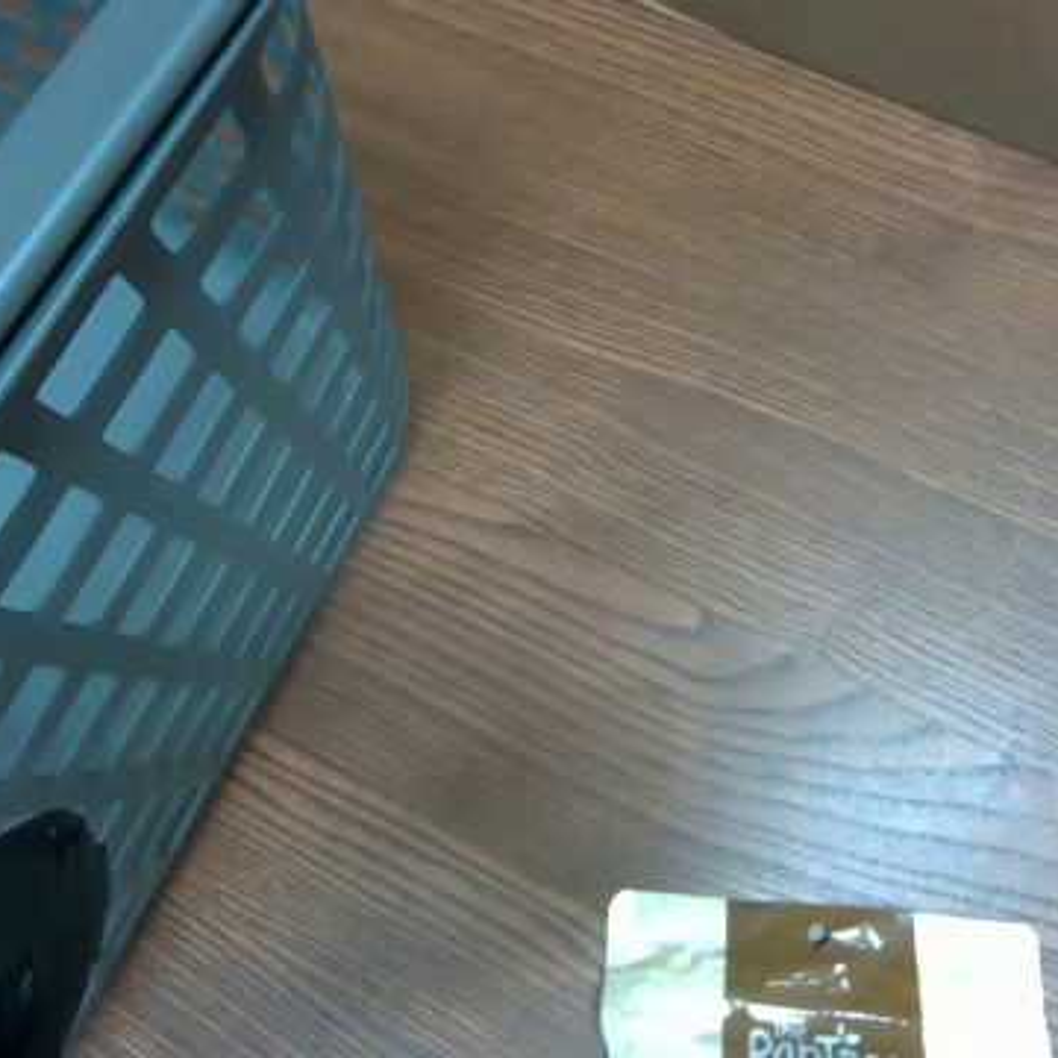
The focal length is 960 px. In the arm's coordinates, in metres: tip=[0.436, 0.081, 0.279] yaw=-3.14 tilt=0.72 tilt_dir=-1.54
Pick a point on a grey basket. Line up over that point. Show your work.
Grey basket: at (19, 545)
Where the gripper would land: (613, 813)
Error right in the image ~ -0.103 m
Error up in the image ~ 0.048 m
Image right, in the arm's axes = (cos(yaw), sin(yaw)) = (cos(-3.14), sin(-3.14)) = (-1.000, -0.002)
Image up, in the arm's axes = (-sin(yaw), cos(yaw)) = (0.002, -1.000)
Move = error right * image right + error up * image up = -0.103 * (-1.000, -0.002) + 0.048 * (0.002, -1.000) = (0.103, -0.048) m
New position = tip + move = (0.436, 0.081) + (0.103, -0.048) = (0.539, 0.033) m
Distance to move = sqrt(0.103**2 + (-0.048)**2) = 0.114 m
Lined up already (within 0.02 m)? 0.114 >= 0.02, so no
